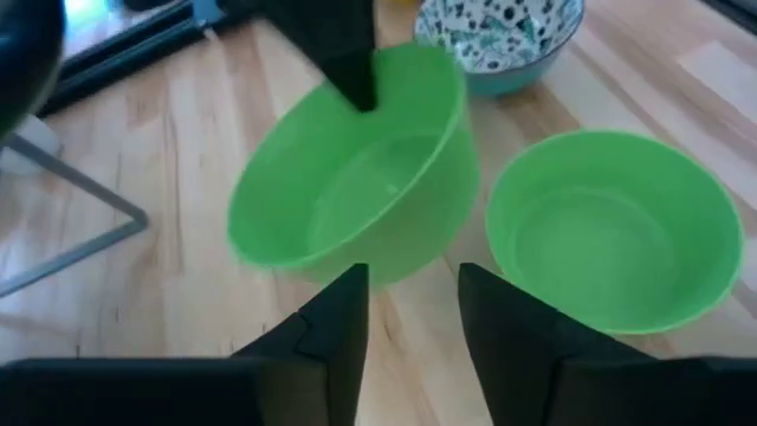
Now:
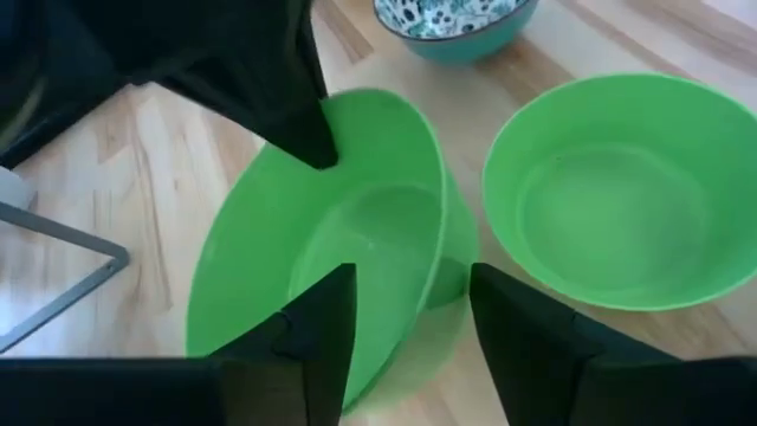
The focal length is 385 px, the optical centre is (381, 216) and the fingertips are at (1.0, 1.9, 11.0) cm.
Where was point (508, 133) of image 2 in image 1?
[516, 164]
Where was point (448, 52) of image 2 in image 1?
[473, 85]
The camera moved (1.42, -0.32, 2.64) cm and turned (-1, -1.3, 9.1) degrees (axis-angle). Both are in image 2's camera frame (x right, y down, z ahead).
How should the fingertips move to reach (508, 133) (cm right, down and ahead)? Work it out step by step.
Match in image 1: (516, 164)
Lens distortion: small
Corrected for the turn = (516, 164) rotated by (1, 1.3, -9.1) degrees = (516, 135)
Parallax in x = 516 − 508 = 8 px, too small to triangulate
Depth ≈ 20.2 cm
Right of the camera = (x − centre x) × depth ÷ focal length = (508 − 381) × 20.2 ÷ 385 = 6.7 cm
Down from the camera = (y − centre y) × depth ÷ focal length = (133 − 216) × 20.2 ÷ 385 = -4.4 cm
From the fingertips = (right, down, depth) − fingertips = (6.7, -4.4, 20.2) − (1.0, 1.9, 11.0) = (5.7, -6.3, 9.2) cm
Would closing now pinch that exact spot? no
